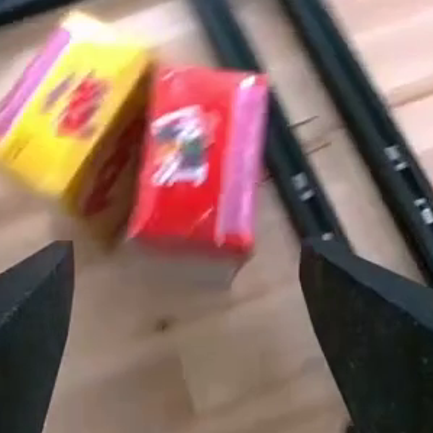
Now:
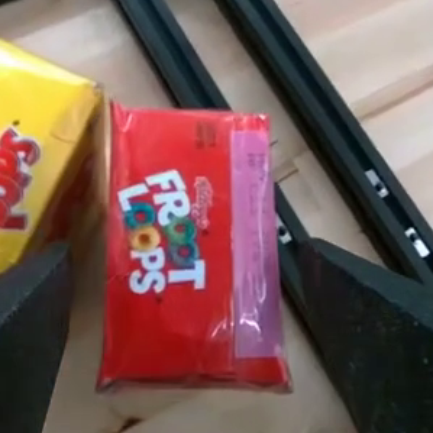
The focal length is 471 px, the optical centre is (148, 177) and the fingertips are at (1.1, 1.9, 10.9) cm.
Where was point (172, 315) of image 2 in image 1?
[178, 200]
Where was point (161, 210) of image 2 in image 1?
[181, 133]
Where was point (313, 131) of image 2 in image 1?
[345, 110]
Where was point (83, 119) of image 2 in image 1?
[136, 75]
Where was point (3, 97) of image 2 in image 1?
[85, 57]
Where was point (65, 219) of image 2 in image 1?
[125, 153]
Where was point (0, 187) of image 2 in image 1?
[78, 113]
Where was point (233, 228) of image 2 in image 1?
[228, 147]
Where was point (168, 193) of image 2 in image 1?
[187, 122]
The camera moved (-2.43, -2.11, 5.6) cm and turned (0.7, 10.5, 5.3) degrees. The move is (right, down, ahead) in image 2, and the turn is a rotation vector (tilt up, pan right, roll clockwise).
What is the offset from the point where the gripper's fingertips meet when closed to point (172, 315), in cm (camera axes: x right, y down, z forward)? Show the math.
Match in image 1: (178, 200)
Lens distortion: small
Without the rotation = (178, 200) rotated by (-0.7, -10.5, -5.3) degrees = (94, 207)
Shift in y = 207 - 315 = -108 px
Pixels from centre = 207 - 177 = 30 px
Depth = (focal length · move down - pixels from centre · move ahead) / shift = (471 · (-2.11) - 30 · 5.6) / (-108) = (-993.81 - 168) / (-108) = -1161.81 / (-108) = 10.8 cm
Right of the camera = (x - centre x) · depth / focal length = (172 - 148) · 10.8 / 471 = 0.6 cm
Down from the camera = (y - centre y) · depth / focal length = (315 - 177) · 10.8 / 471 = 3.2 cm
From the fingertips = (right, down, depth) - fingertips = (0.6, 3.2, 10.8) - (1.1, 1.9, 10.9) = (-0.5, 1.3, -0.1) cm
Between the fingers? maybe
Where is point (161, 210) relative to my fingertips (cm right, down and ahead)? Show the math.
Match in image 1: (181, 133)
Lens distortion: small
Without the rotation = (181, 133) rotated by (-0.7, -10.5, -5.3) degrees = (91, 140)
Shift in x = 91 - 161 = -70 px
Pixels from centre = 91 - 148 = -57 px
Depth = (focal length · move right - pixels from centre · move ahead) / shift = (471 · (-2.43) - (-57) · 5.6) / (-70) = (-1144.53 - (-319.2)) / (-70) = -825.33 / (-70) = 11.8 cm
Right of the camera = (x - centre x) · depth / focal length = (161 - 148) · 11.8 / 471 = 0.3 cm
Down from the camera = (y - centre y) · depth / focal length = (210 - 177) · 11.8 / 471 = 0.8 cm
From the fingertips = (right, down, depth) - fingertips = (0.3, 0.8, 11.8) - (1.1, 1.9, 10.9) = (-0.8, -1.1, 0.9) cm
Between the fingers? maybe
